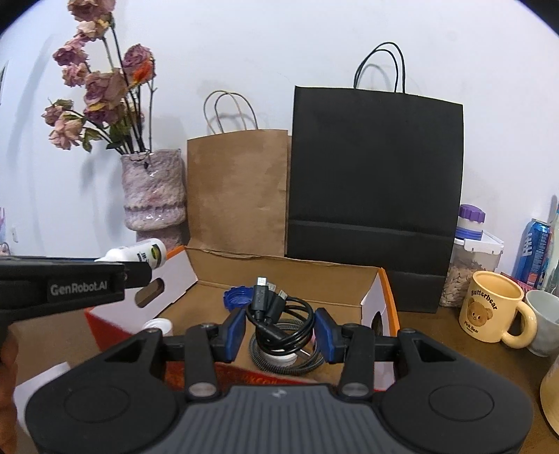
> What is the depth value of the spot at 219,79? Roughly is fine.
428 mm
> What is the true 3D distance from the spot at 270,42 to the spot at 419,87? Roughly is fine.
293 mm
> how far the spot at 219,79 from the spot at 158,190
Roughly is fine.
257 mm
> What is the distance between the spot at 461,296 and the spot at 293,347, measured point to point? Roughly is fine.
372 mm
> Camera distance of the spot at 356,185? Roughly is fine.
341 mm
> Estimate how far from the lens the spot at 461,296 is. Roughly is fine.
356 mm
